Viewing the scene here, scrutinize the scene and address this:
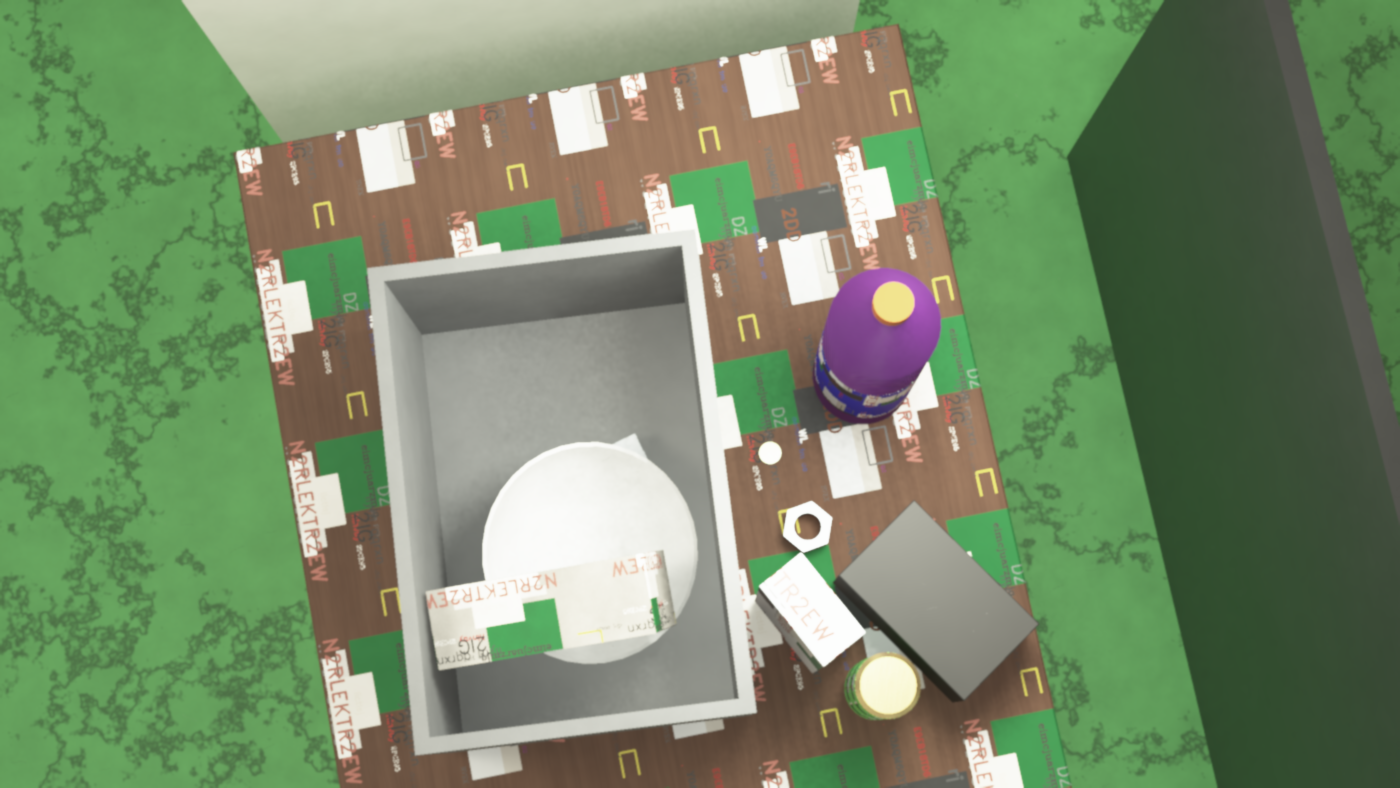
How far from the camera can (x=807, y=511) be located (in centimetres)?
176.5

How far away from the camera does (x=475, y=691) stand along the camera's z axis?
5.766 ft

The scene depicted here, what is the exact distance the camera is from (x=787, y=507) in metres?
1.786

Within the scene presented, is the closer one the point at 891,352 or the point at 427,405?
the point at 891,352

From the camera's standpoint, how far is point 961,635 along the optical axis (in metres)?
1.683

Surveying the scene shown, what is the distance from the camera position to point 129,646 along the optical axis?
2.422 meters

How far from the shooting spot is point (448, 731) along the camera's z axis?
5.434 feet

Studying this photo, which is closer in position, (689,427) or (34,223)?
(689,427)

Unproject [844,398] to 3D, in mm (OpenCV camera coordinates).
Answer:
(121, 4, 1699)

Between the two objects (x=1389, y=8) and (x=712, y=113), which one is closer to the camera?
(x=712, y=113)

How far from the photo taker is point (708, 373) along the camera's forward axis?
158.3 centimetres

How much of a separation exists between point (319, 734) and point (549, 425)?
0.782m

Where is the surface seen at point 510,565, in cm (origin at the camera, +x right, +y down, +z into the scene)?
(-16.0, 14.5, 171.9)

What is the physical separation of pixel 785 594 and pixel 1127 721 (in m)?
0.945

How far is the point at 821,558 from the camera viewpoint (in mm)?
1779

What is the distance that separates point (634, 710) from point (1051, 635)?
32.24 inches

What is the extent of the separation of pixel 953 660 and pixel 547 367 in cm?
44.1

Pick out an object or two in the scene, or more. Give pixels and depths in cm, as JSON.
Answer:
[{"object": "box", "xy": [807, 613], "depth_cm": 159.6}, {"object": "coin", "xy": [770, 453], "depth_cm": 179.2}]
